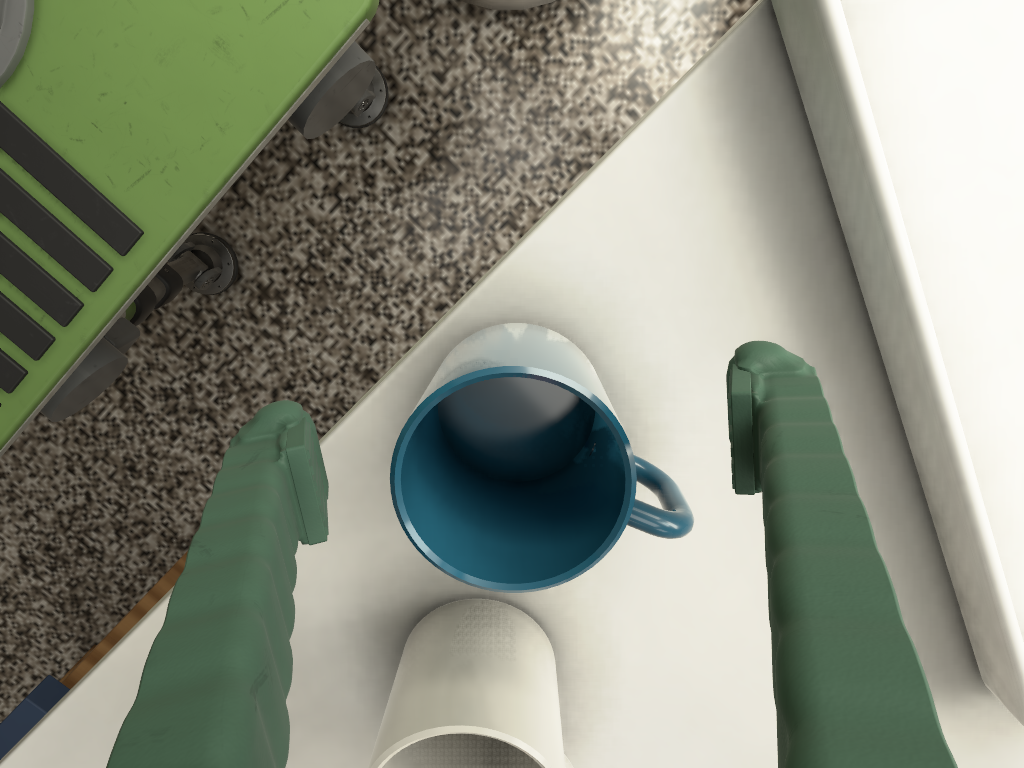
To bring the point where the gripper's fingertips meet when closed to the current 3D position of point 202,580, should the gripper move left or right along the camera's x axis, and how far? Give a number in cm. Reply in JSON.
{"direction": "left", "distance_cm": 6.4}

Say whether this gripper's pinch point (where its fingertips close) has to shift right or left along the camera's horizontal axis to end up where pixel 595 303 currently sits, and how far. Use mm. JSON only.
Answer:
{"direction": "right", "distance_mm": 37}

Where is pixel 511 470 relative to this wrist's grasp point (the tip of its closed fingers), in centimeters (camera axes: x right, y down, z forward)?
(-0.4, 2.9, 10.1)

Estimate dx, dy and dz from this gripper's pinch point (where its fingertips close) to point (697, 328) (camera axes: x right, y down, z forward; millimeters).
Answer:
(87, -41, 85)

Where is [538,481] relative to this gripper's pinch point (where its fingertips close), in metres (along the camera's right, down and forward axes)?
(0.010, 0.035, 0.099)

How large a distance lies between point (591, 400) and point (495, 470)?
118 millimetres

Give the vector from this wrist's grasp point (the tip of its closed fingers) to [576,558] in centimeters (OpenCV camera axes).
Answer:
(2.1, 5.3, 2.0)

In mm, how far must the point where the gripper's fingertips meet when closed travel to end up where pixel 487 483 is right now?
102

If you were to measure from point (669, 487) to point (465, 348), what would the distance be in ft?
0.357

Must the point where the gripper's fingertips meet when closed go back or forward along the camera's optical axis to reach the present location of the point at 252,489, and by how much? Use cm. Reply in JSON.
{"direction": "back", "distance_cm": 6.2}

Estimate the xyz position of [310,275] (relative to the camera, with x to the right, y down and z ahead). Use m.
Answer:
(-0.324, -0.174, 1.055)

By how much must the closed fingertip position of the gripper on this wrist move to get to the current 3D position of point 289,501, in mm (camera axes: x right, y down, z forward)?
(-68, 20, -42)

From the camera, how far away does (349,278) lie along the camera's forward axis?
1055mm

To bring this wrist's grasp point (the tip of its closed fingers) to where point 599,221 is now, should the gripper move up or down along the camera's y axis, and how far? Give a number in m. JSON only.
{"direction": "up", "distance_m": 0.090}

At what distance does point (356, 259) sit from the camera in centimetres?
104.6

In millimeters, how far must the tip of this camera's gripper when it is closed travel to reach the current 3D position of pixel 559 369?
24

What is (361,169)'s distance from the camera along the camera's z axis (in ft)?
3.309

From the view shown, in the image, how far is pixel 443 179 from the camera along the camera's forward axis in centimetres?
101.0

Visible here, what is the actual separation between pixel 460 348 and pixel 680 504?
0.116 meters

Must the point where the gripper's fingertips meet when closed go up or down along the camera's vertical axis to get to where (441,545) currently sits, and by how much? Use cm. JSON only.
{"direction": "down", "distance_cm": 4.8}
